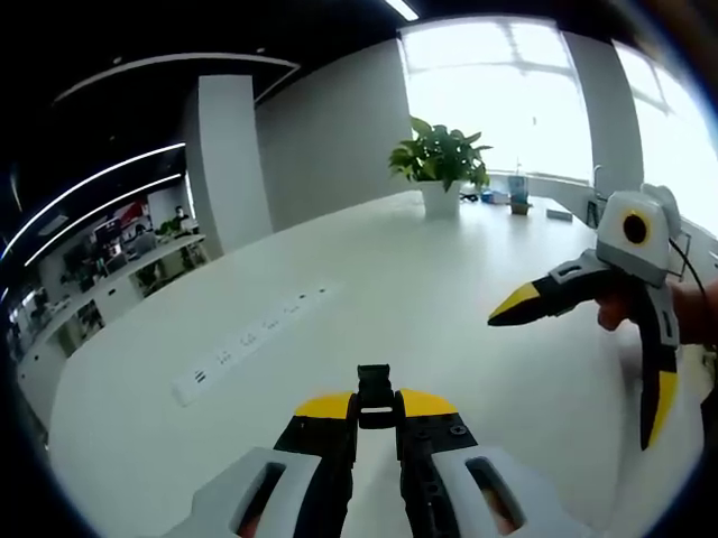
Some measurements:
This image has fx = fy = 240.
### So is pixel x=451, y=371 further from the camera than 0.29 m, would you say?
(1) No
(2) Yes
(1) No

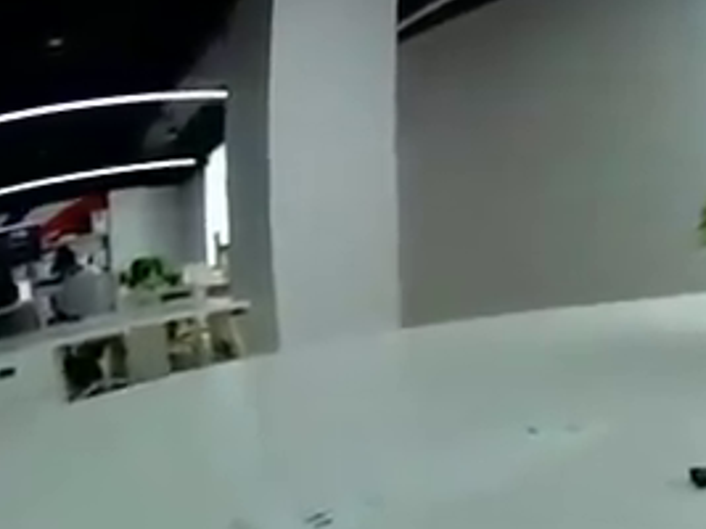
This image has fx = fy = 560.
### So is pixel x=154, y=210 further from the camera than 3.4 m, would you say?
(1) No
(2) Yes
(2) Yes

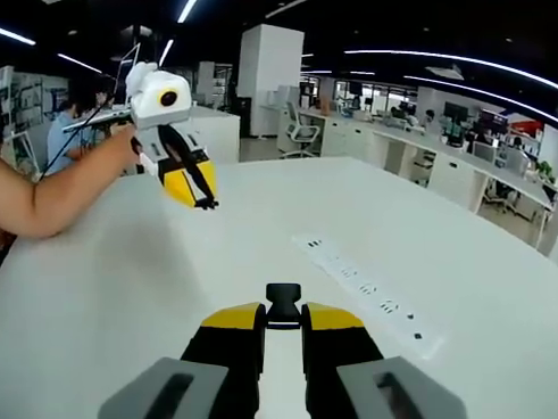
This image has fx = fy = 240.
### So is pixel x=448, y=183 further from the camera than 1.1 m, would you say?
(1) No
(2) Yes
(2) Yes

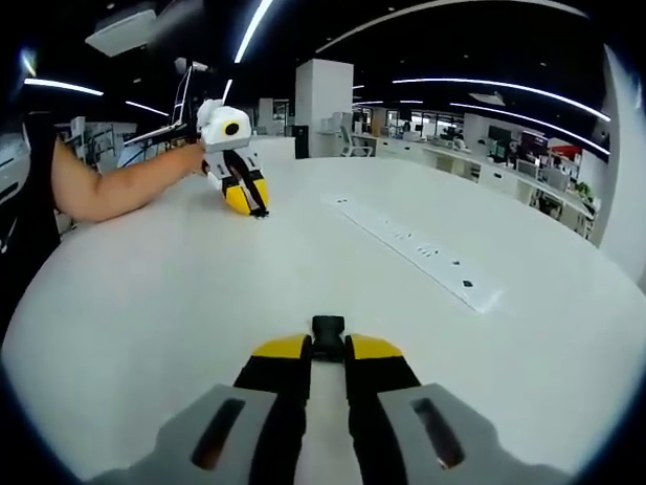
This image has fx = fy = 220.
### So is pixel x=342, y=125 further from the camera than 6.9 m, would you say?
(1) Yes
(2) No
(2) No

